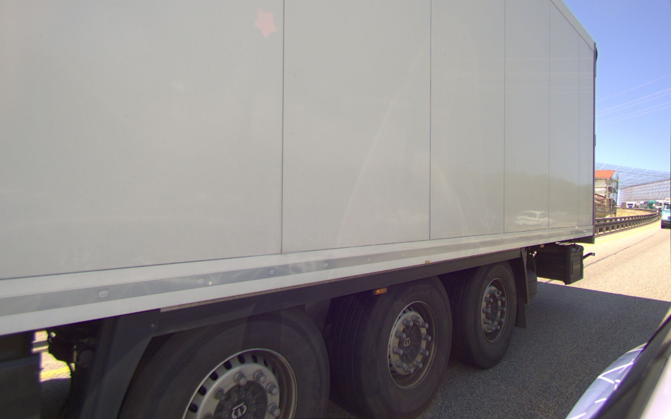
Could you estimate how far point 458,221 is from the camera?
2.68 metres

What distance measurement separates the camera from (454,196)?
265 centimetres

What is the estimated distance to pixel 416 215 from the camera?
2.14 meters

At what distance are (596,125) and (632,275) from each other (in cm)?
440

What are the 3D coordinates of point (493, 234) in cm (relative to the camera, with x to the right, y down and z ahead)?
(142, 24, 302)

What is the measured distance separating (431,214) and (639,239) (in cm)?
2049

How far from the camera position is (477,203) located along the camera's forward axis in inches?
113

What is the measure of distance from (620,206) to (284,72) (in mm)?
88086

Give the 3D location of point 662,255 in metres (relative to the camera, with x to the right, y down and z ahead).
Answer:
(10.74, 1.56, 11.24)

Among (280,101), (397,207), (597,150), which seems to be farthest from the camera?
(597,150)

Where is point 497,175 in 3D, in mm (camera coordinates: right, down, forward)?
(1473, -256, 3069)

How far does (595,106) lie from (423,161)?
470 cm

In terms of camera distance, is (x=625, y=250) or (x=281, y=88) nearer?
(x=281, y=88)

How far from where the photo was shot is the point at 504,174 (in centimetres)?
316

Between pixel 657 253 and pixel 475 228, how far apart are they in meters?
13.4

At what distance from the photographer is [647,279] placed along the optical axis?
7.29m

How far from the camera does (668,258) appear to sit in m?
10.5

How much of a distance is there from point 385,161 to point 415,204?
598 mm

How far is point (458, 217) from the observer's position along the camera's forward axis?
8.69 ft

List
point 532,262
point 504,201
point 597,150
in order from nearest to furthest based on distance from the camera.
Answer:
point 504,201 < point 597,150 < point 532,262

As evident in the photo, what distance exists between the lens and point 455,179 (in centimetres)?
265

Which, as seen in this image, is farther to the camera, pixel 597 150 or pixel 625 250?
pixel 625 250

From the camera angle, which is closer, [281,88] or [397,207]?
[281,88]
